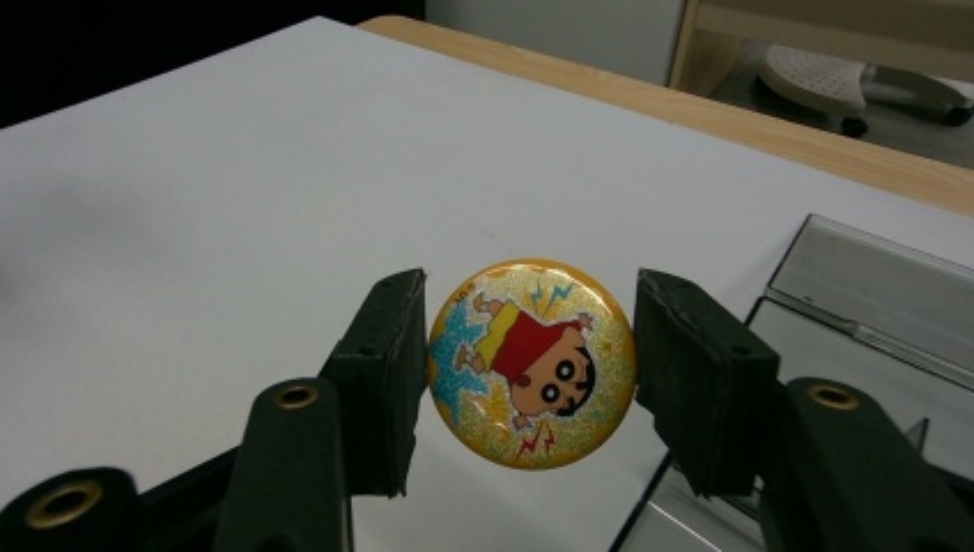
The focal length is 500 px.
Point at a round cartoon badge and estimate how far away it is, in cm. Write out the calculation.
Pixel: (531, 350)
Edges: (531, 261), (531, 468)
Size in pixels = 468 - 261 = 207 px
True size: about 3.6 cm
Distance from the camera = focal length * true size / size in pixels = 500 * 3.6 / 207 = 8.7 cm
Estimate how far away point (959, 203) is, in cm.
30.9
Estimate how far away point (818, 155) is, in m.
0.352
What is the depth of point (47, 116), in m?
0.400
